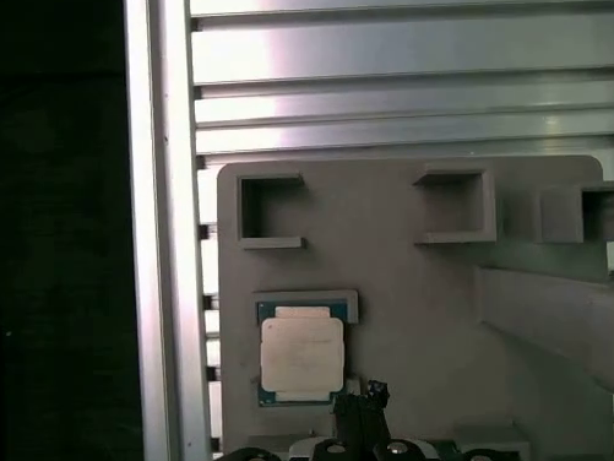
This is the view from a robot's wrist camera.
Prompt: How far does the camera sit from the surface at <74, 179> in inches? Format: JSON
Response: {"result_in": 44.5}

Prompt: So how far away from us is the surface at <106, 433> in this picture in inches? Format: JSON
Response: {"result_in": 44.0}

Prompt: Please report the distance between the lens and the surface at <159, 5>. Use inches. Format: JSON
Response: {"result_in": 11.1}

Prompt: What's the range from the camera to the surface at <150, 427> in inches? Format: JSON
Response: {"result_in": 10.9}

Prompt: Let me know whether the surface at <417, 64> is farther from the camera than 20 inches. Format: JSON
Response: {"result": false}

